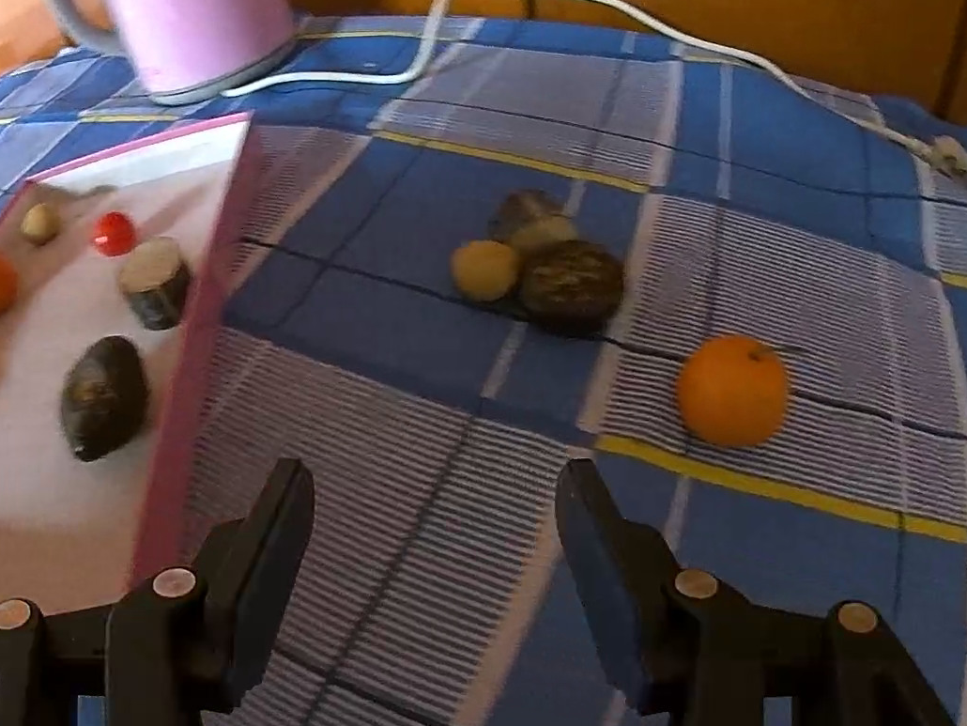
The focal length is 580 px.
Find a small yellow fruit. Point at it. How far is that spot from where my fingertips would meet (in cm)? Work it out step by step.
Where the fingertips would meet: at (439, 475), depth ≈ 12.9 cm
Small yellow fruit: at (486, 270), depth ≈ 23.2 cm
Forward = object depth − fingertip depth = 23.2 − 12.9 = 10.3 cm
Right of the fingertips ≈ 2.0 cm
Down from the fingertips ≈ -5.5 cm
Straight-line distance = √(forward² + right² + down²) = √(10.3² + 2.0² + (-5.5)²) = 11.8 cm
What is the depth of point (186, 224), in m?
0.30
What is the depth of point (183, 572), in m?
0.07
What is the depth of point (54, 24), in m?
0.71
